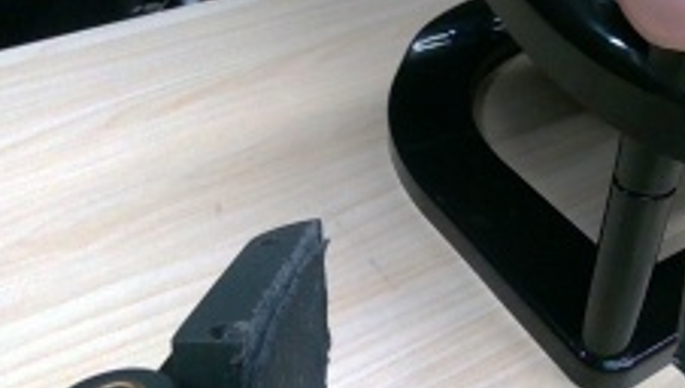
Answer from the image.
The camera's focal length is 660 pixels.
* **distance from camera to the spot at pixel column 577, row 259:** 0.22 m
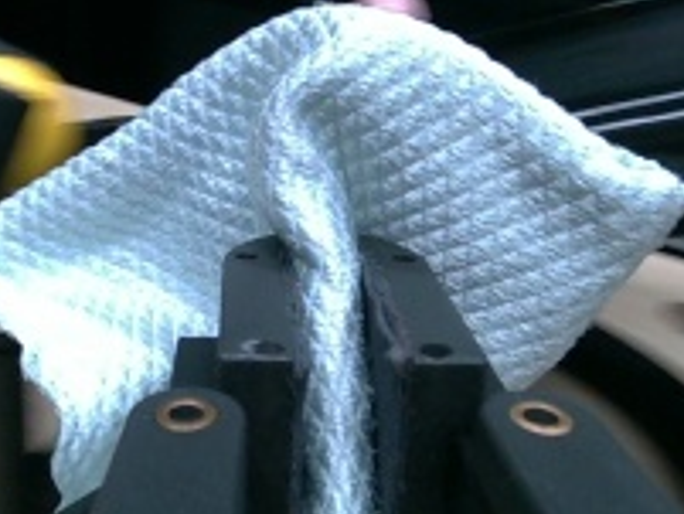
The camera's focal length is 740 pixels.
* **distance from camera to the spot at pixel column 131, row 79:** 1.42 m
